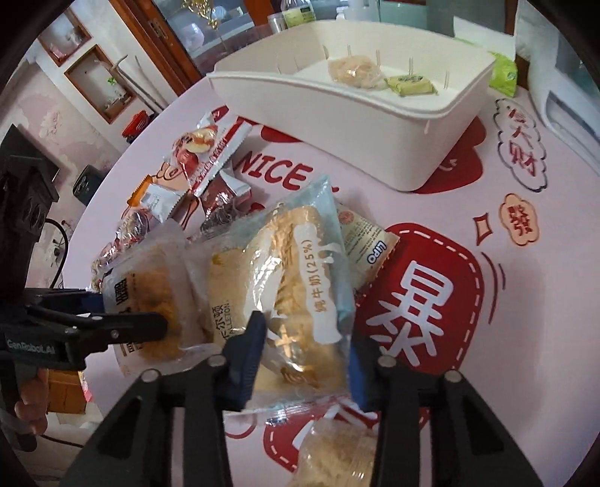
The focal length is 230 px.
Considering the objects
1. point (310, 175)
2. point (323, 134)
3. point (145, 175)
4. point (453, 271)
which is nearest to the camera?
point (453, 271)

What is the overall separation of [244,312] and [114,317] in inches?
3.22

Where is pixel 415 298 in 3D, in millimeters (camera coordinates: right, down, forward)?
(77, 28, 139)

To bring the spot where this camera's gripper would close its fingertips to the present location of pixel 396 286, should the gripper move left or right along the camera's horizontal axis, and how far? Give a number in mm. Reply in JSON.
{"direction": "right", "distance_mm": 64}

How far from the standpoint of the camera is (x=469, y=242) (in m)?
0.140

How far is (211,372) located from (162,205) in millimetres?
220

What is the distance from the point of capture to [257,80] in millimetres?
160

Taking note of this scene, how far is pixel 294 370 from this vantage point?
0.342ft

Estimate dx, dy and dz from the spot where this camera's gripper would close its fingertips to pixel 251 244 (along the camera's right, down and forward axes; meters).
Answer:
(-0.031, -0.044, 0.010)

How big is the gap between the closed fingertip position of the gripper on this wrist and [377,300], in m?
0.053

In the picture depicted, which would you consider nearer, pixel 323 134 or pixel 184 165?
pixel 323 134

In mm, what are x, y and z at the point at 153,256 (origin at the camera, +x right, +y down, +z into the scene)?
(-105, -1, 140)

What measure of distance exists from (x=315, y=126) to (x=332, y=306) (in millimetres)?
150

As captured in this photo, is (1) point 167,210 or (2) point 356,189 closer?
(2) point 356,189

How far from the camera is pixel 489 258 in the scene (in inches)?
5.15

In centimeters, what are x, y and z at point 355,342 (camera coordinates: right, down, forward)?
(2.3, 3.6, 9.2)

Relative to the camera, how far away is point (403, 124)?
10.2cm

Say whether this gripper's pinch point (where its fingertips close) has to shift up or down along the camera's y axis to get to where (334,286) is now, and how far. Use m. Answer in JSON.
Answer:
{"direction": "up", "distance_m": 0.022}

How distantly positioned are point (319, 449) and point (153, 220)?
26.9 cm

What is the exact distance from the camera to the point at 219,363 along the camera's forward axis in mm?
75

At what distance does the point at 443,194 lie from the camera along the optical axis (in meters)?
0.159

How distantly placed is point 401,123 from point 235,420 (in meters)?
0.227

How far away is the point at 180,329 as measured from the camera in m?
0.130

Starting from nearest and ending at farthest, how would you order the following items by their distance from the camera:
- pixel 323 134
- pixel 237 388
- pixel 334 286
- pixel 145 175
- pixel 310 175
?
pixel 237 388 → pixel 334 286 → pixel 323 134 → pixel 310 175 → pixel 145 175

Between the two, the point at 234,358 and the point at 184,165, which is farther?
the point at 184,165

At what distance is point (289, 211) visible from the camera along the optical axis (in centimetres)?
13.8

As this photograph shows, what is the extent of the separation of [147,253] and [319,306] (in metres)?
0.127
